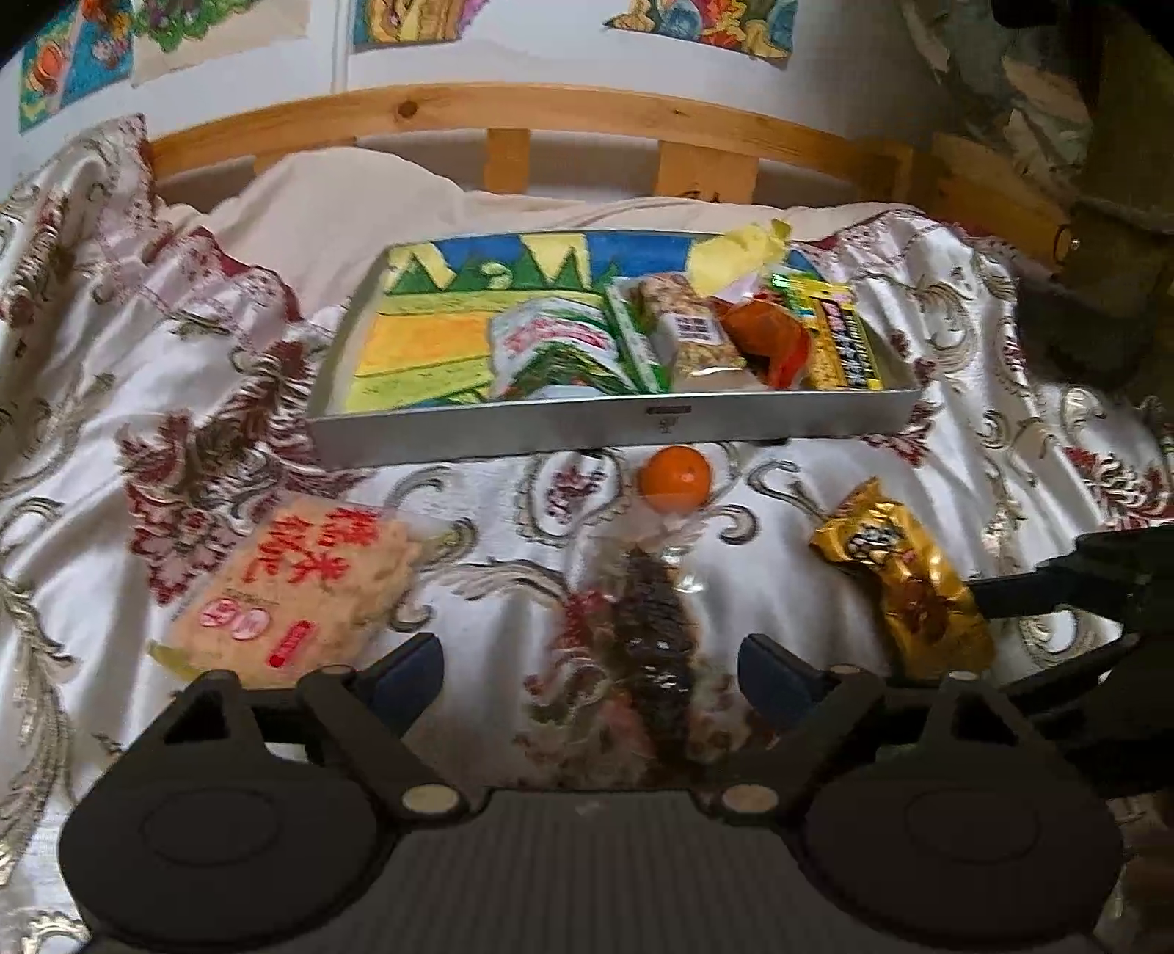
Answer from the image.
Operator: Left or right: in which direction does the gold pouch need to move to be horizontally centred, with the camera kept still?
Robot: Left
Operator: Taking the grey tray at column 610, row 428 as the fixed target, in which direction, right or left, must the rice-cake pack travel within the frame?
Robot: Right
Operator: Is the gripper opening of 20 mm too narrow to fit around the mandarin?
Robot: Yes
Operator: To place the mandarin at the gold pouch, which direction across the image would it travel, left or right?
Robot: Right
